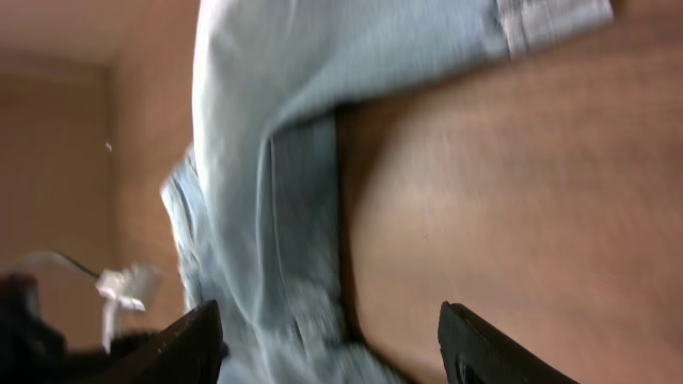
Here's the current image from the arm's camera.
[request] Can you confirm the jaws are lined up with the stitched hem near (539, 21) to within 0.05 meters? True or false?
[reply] false
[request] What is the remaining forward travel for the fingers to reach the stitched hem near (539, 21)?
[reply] ~0.082 meters
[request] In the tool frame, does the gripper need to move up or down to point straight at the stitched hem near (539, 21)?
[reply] up
